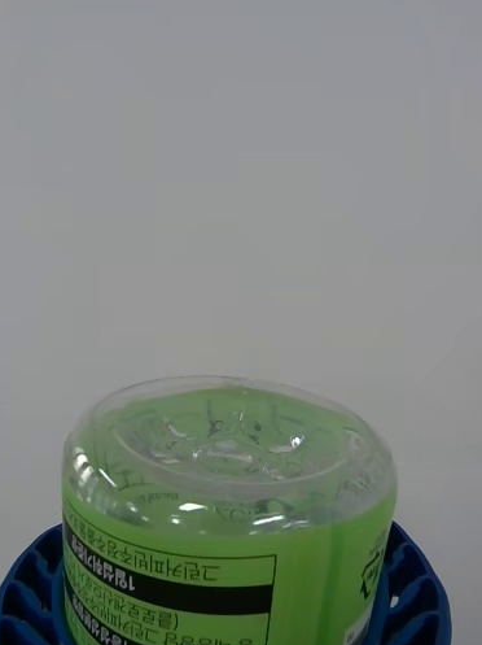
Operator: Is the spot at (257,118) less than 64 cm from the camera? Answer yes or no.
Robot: yes
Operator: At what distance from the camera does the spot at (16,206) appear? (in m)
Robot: It's about 0.317 m away.
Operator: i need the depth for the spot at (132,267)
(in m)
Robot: I'd estimate 0.293 m.
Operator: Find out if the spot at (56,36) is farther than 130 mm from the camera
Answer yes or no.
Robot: yes
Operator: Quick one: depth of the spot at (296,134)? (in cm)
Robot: I'd say 25.0 cm.
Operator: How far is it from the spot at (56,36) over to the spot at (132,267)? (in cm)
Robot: Looks like 13.7 cm.
